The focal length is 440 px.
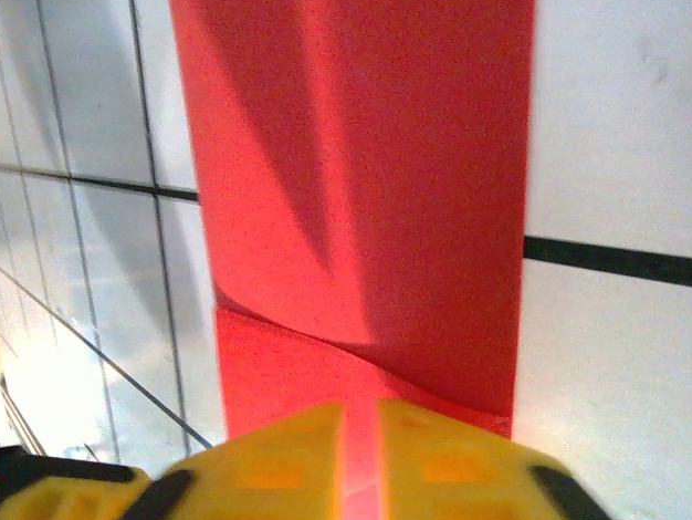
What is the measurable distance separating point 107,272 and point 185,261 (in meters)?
0.085

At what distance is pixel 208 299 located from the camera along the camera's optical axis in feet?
0.492

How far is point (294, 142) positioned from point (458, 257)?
0.158 ft

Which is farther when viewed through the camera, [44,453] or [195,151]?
[44,453]

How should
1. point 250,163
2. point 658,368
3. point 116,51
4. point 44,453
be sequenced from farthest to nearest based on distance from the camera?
point 44,453 > point 116,51 > point 250,163 > point 658,368

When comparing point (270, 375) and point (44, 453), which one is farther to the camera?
point (44, 453)

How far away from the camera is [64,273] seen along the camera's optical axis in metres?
0.269

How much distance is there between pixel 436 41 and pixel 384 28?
12 millimetres

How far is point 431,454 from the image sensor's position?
6.9 centimetres

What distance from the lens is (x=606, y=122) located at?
61mm

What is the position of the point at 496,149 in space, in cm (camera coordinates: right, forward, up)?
(2.5, 7.2, 1.8)

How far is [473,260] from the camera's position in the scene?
79 mm

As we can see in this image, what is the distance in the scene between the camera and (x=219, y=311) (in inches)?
5.64

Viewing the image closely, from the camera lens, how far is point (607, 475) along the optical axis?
0.230 ft

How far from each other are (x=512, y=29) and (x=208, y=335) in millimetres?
132

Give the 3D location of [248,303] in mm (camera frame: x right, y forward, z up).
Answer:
(-29, 132, -13)

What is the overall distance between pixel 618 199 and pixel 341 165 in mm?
53

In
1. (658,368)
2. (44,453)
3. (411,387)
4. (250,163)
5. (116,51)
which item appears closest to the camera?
(658,368)

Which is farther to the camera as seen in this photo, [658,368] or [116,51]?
[116,51]

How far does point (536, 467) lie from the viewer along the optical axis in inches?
2.45

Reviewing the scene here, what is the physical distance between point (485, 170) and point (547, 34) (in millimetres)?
21

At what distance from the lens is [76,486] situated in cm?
13.7

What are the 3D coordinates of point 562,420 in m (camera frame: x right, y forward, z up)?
(0.037, 0.074, -0.027)
